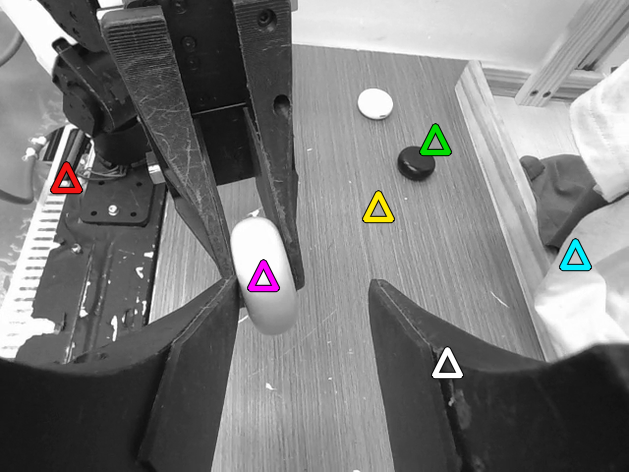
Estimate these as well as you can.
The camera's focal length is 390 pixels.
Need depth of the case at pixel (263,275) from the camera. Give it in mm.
144

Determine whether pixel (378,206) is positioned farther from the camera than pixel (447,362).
Yes

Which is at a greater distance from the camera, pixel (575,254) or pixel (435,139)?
pixel (435,139)

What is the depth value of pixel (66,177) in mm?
429

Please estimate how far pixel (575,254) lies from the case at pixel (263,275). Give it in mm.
277

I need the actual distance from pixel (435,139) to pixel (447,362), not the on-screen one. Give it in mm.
522

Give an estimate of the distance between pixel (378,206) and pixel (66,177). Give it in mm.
361

